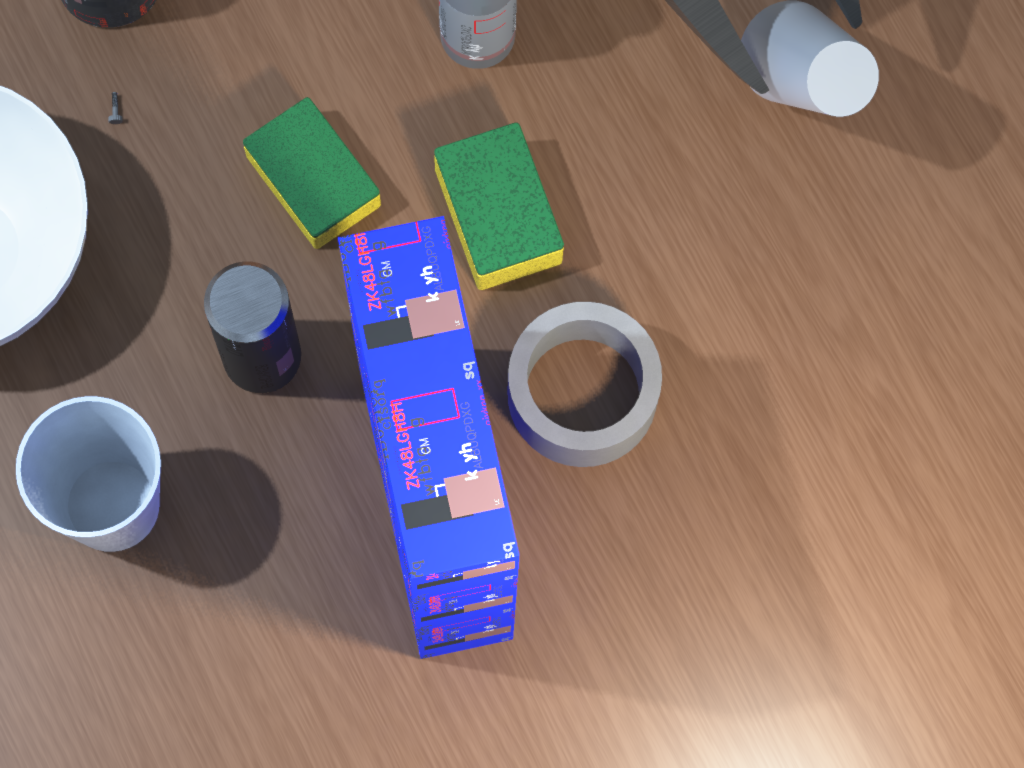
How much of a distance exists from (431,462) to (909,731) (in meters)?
0.432

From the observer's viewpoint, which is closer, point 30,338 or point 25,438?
point 25,438

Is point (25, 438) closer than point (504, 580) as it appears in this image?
No

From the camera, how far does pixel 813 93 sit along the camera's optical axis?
5.715 feet

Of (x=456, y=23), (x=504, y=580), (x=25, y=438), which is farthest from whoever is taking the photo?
(x=456, y=23)

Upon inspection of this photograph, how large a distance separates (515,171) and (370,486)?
0.761 feet

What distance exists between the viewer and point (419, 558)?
1505 millimetres

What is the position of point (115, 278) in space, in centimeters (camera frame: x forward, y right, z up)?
(183.9, -26.9, 7.1)

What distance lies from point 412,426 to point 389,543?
0.283 meters

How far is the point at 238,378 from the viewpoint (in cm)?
179.0

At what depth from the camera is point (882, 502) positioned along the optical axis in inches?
71.07

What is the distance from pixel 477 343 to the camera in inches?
72.06

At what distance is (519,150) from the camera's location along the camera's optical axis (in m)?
1.824

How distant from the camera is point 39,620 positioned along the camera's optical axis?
1.778 meters

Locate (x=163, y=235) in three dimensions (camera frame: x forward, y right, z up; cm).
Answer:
(184.7, -23.7, 10.1)

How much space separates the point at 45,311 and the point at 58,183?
0.106 m

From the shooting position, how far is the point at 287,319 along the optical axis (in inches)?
67.29

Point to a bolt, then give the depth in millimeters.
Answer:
(115, 115), 1859 millimeters
